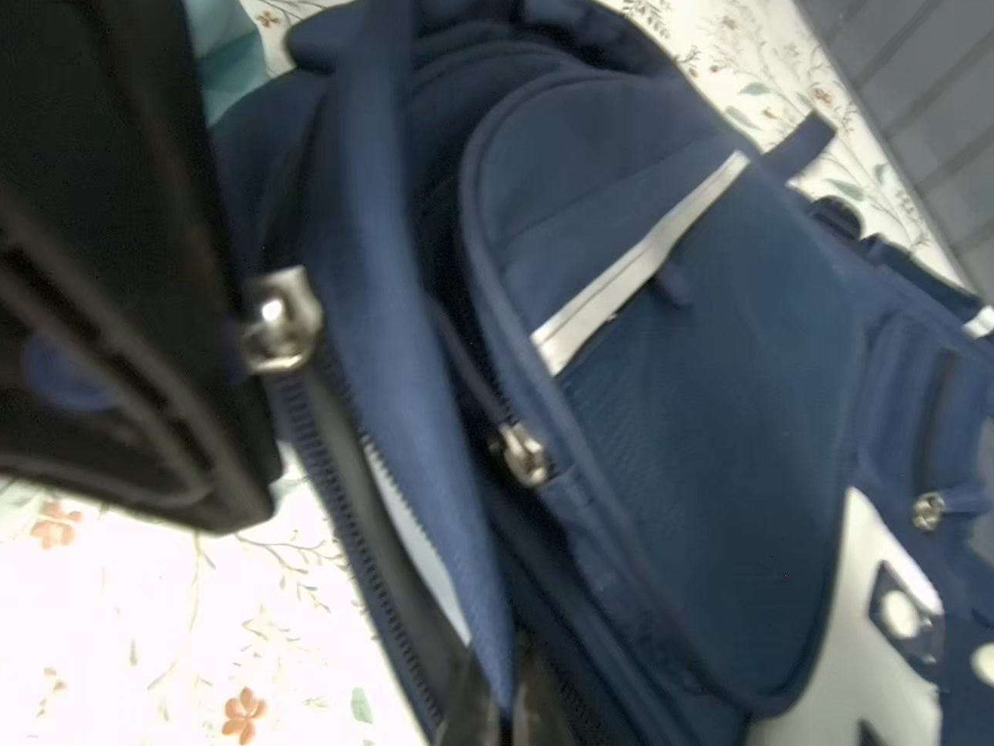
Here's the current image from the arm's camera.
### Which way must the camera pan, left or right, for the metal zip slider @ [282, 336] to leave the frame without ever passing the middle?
Right

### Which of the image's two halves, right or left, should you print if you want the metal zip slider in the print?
Left

